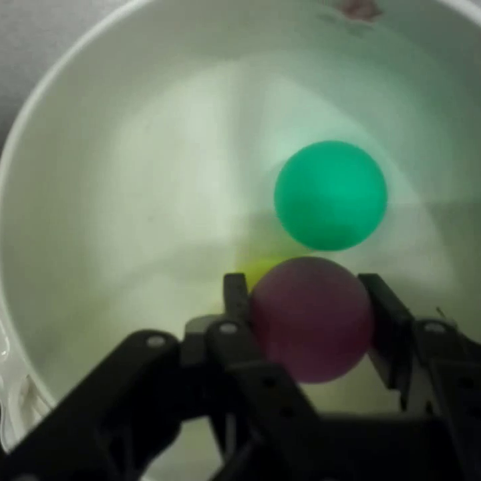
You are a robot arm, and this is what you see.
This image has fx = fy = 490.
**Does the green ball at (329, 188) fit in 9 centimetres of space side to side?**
Yes

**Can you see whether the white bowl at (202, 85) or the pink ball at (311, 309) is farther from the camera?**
The white bowl

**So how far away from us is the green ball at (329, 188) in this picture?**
18.2 centimetres

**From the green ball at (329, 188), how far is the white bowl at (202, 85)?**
6.1 centimetres

